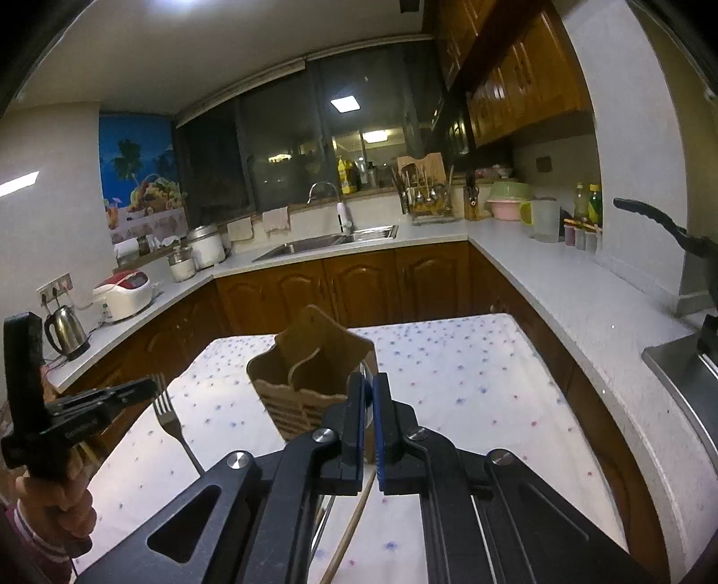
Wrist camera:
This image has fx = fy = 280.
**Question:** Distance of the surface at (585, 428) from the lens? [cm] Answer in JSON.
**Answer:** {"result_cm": 28.8}

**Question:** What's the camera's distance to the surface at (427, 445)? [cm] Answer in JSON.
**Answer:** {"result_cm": 7.1}

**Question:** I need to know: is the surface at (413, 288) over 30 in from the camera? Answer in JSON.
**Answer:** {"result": true}

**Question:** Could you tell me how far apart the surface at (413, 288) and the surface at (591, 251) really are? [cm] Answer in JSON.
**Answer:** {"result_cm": 82.7}

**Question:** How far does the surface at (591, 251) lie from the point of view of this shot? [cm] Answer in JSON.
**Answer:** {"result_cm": 66.4}

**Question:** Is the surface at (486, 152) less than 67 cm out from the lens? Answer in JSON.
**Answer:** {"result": false}

